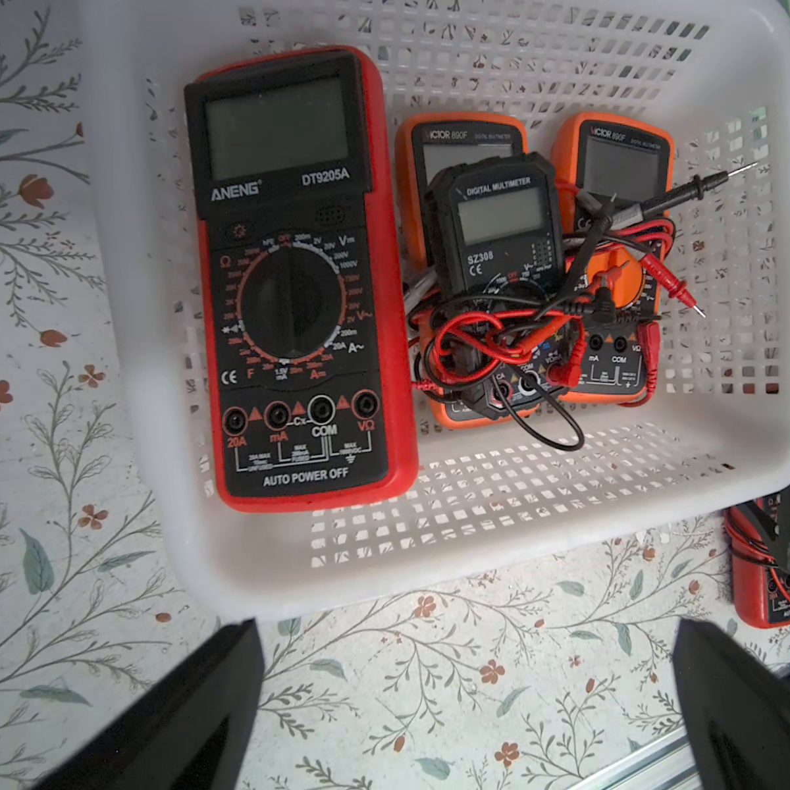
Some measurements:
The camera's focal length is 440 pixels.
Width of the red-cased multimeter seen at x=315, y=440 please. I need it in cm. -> Somewhere near 8.4 cm.
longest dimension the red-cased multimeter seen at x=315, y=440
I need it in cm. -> I'd guess 18.2 cm.
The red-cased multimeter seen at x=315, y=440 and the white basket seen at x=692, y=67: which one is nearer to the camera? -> The closer one is the red-cased multimeter.
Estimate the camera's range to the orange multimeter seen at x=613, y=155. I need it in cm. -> It's roughly 28.8 cm from the lens.
